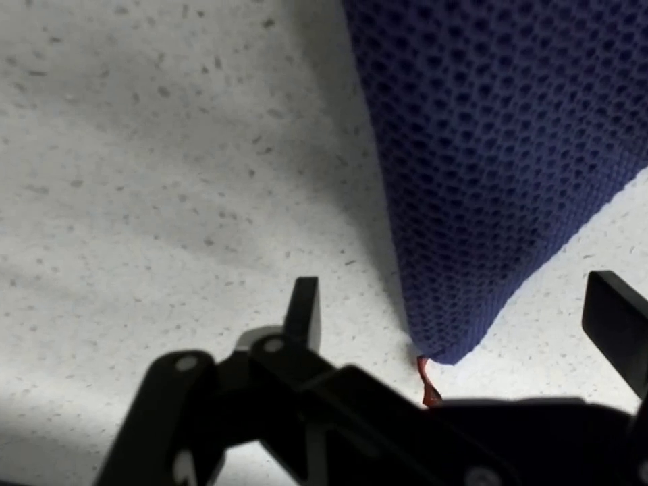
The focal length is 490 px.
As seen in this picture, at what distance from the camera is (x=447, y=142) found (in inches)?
4.98

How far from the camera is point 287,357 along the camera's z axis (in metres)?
0.11

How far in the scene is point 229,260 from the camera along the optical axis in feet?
0.62

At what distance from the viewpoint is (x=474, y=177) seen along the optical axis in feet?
0.44

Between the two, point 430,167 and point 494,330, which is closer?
point 430,167

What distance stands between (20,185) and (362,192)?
0.360 feet

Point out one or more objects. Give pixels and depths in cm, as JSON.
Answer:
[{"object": "thin red strip", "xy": [427, 386], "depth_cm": 23.4}]

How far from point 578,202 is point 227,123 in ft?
0.39

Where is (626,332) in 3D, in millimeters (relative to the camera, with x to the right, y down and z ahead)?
(83, 25, 130)

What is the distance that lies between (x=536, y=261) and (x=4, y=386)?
23.5 cm

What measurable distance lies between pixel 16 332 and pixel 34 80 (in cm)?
11.4

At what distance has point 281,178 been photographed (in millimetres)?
165

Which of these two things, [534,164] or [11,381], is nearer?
[534,164]

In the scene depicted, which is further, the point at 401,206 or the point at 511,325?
the point at 511,325

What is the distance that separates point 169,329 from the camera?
21.2 cm

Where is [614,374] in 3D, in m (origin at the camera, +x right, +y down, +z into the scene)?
(0.152, 0.069, 0.247)

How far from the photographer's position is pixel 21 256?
0.18 m

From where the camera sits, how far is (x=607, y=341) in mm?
143
